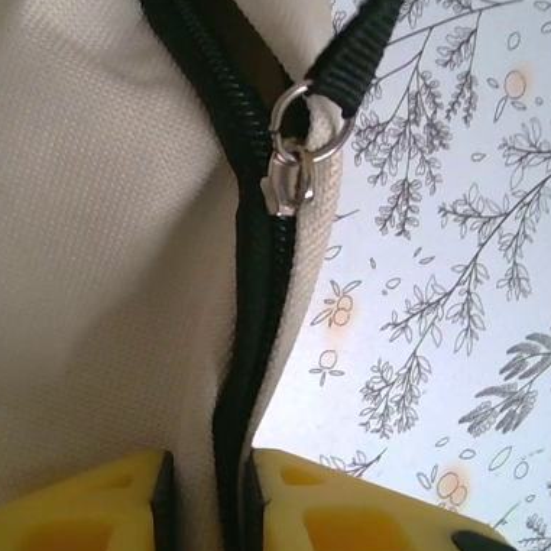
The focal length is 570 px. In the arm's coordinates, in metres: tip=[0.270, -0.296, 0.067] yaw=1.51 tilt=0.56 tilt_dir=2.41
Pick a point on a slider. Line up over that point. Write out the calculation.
Slider: pixel (288, 185)
Where the gripper would land: (208, 476)
Gap right in the image ~ 0.006 m
Gap up in the image ~ 0.046 m
Image right, in the arm's axes = (cos(yaw), sin(yaw)) = (cos(1.51), sin(1.51)) = (0.061, 0.998)
Image up, in the arm's axes = (-sin(yaw), cos(yaw)) = (-0.998, 0.061)
Move = gap right * image right + gap up * image up = 0.006 * (0.061, 0.998) + 0.046 * (-0.998, 0.061) = (-0.046, 0.009) m
Target = tip + move = (0.270, -0.296) + (-0.046, 0.009) = (0.224, -0.287) m
Distance to move = sqrt((-0.046)**2 + 0.009**2) = 0.047 m
Lined up before moving (within 0.02 m)? 0.047 >= 0.02, so no
